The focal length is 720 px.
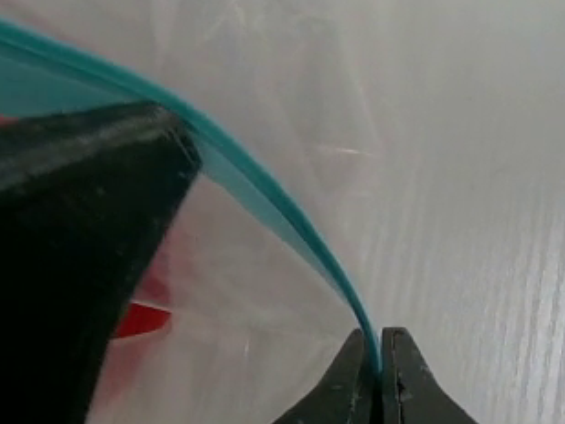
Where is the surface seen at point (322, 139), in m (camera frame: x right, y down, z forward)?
(0.012, -0.020, 0.205)

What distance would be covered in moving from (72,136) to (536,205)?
0.145 metres

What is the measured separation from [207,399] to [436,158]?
9.4 cm

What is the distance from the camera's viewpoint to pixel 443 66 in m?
0.201

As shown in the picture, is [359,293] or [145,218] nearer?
[145,218]

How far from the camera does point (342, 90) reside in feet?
0.672

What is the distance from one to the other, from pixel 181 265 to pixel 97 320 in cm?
10.5

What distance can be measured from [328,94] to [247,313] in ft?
0.215

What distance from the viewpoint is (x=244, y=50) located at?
208mm

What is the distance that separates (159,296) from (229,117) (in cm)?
5.3

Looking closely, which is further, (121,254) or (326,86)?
(326,86)

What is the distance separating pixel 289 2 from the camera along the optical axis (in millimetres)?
208

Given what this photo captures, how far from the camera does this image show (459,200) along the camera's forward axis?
199mm

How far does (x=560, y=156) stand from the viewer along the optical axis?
0.196 m

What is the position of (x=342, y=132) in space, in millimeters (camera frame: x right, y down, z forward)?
(17, -22, 204)

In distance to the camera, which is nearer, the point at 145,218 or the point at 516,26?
the point at 145,218

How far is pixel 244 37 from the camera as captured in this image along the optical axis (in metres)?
0.208

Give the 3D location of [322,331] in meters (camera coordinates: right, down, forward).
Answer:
(0.012, 0.034, 0.201)

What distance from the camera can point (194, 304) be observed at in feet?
0.671

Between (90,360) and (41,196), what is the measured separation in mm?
26

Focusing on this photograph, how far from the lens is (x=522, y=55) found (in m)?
0.198
